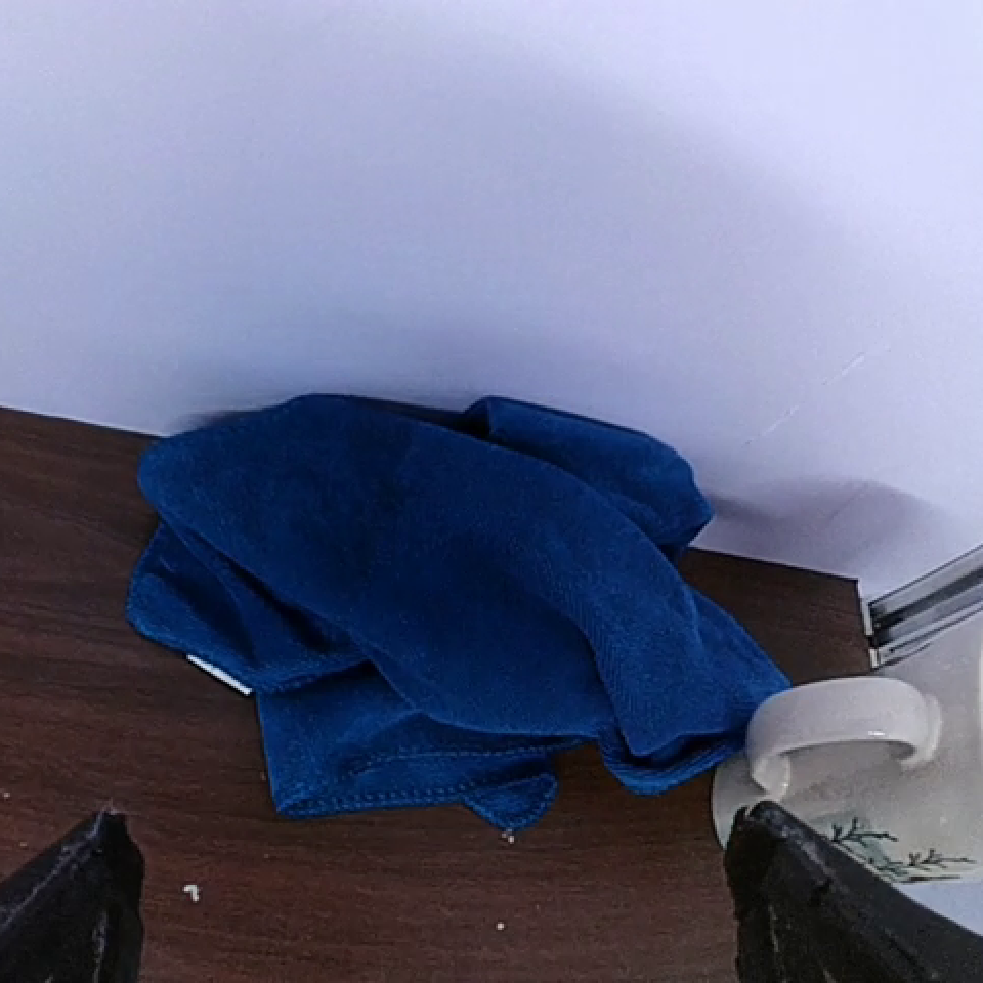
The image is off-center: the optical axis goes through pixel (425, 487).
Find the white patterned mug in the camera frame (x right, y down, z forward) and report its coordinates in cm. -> [14.6, 8.0, 15.5]
